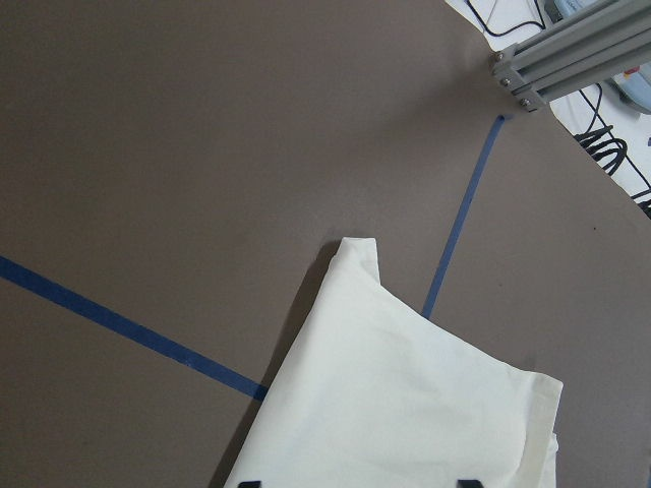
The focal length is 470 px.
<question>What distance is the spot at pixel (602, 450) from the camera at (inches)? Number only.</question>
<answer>20.2</answer>
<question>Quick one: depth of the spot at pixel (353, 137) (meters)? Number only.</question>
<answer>0.388</answer>
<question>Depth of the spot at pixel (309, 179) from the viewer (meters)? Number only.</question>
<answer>0.364</answer>
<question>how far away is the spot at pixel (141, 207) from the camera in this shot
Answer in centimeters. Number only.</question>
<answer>30.0</answer>
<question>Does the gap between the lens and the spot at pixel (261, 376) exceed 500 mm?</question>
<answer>No</answer>
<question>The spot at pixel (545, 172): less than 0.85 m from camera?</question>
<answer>Yes</answer>
